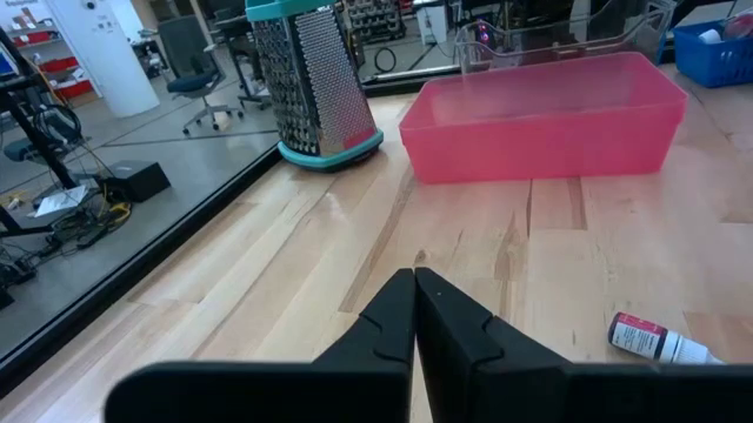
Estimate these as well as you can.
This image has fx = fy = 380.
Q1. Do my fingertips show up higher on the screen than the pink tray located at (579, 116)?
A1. no

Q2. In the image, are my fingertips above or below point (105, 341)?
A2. above

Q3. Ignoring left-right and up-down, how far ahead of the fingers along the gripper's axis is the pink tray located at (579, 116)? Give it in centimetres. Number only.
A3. 24.1

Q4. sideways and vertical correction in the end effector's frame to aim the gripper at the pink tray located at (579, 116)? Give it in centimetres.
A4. right by 16.2; up by 2.3

